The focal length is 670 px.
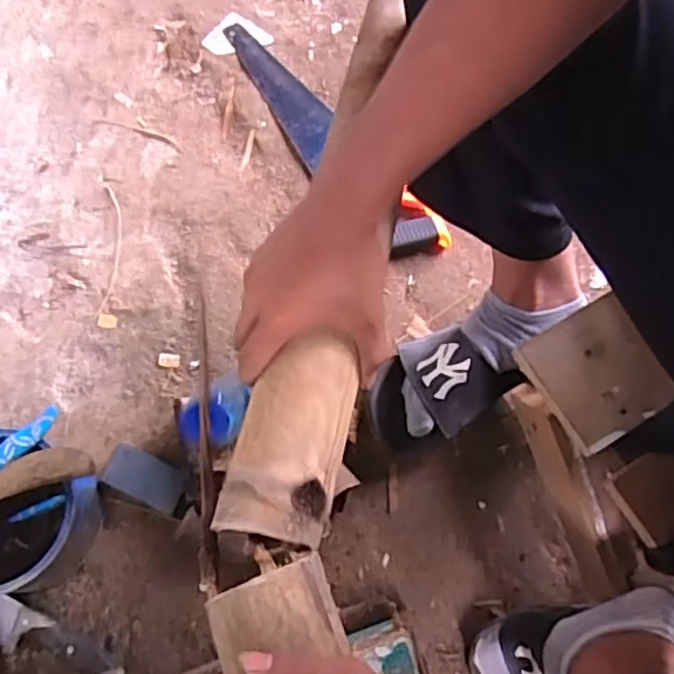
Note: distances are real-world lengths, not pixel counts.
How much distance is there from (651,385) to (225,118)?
651mm

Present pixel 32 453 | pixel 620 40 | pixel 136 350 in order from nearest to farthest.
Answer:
pixel 620 40, pixel 32 453, pixel 136 350

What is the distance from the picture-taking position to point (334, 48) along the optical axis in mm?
953

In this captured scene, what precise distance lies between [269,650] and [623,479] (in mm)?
304

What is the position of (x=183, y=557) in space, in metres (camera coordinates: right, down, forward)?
(-0.166, 0.238, 0.736)

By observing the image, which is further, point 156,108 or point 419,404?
point 156,108

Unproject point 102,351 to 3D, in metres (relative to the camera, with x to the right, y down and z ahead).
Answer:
(-0.295, 0.018, 0.841)

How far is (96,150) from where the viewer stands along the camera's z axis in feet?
2.982

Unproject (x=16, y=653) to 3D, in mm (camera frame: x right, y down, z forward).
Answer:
(-345, 340, 736)

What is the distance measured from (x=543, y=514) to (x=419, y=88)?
0.552m

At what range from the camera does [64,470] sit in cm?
64.5

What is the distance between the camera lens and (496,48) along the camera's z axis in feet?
1.175

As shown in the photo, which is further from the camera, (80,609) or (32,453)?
(80,609)

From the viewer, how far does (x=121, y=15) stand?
984mm

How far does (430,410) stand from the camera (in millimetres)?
720

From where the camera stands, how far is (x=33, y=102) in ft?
3.062

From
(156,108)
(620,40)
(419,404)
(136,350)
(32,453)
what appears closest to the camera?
(620,40)

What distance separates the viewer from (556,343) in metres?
0.546

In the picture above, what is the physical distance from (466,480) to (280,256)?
1.456 ft

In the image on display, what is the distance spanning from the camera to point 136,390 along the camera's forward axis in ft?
2.711

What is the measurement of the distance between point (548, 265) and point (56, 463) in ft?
1.693

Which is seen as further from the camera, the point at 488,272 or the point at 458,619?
the point at 488,272

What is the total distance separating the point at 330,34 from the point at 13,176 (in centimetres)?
49.2
